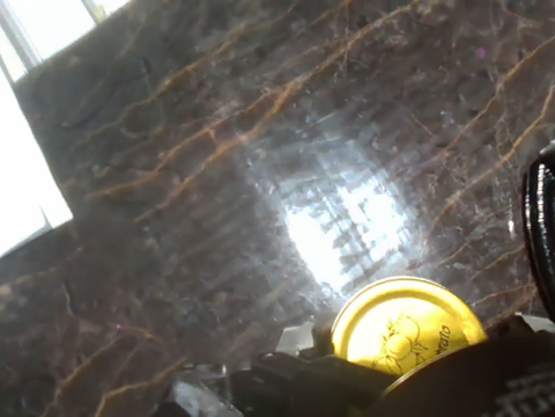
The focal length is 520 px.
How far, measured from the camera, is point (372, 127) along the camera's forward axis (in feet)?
0.83

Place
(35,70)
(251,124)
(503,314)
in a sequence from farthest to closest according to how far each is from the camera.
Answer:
(35,70) > (251,124) > (503,314)

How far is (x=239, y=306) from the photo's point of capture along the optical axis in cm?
25.2

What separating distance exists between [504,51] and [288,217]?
131 mm

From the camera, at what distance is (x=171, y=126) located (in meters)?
0.27

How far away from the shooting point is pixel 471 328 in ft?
0.74

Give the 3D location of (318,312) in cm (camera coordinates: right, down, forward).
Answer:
(1.9, 4.9, 24.5)

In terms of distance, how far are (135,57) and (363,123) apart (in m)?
0.12

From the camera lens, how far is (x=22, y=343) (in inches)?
10.59

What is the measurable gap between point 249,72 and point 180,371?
150mm

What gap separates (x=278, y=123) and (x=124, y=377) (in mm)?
143

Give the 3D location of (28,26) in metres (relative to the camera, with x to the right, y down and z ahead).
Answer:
(-0.134, -0.098, 0.295)

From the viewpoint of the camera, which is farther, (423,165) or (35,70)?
(35,70)

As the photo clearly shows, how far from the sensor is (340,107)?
10.11 inches

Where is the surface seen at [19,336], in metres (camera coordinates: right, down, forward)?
(-0.127, 0.063, 0.270)

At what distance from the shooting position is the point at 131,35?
0.926ft

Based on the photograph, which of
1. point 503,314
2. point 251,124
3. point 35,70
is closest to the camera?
point 503,314

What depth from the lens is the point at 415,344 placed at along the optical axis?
22.8cm

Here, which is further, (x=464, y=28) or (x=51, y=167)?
(x=51, y=167)

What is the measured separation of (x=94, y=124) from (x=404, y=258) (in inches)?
6.73

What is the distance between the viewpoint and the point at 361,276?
24.4 centimetres

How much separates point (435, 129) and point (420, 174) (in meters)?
0.02

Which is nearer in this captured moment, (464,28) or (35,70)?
(464,28)
